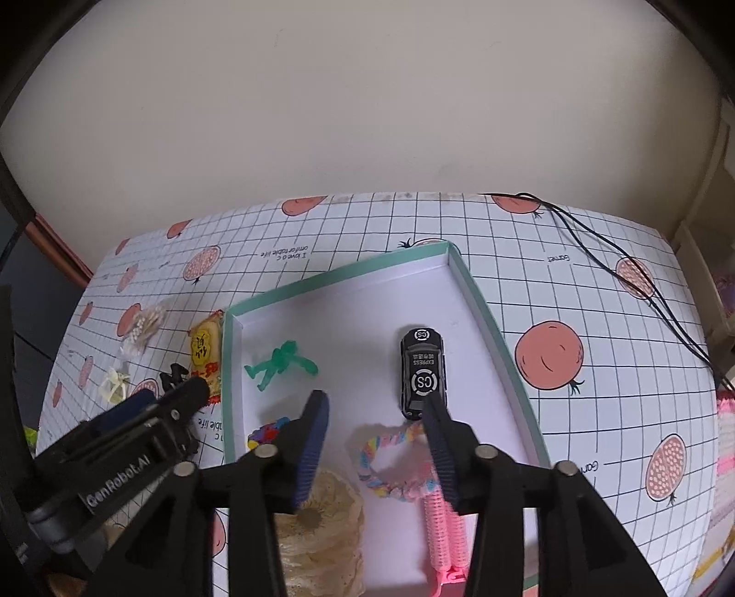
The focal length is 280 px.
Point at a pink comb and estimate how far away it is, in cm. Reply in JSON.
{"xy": [439, 528], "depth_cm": 14.1}
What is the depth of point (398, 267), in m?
0.262
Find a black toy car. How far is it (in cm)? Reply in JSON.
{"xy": [421, 376], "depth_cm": 18.8}
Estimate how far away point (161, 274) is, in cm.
37.7
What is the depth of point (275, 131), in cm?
32.3
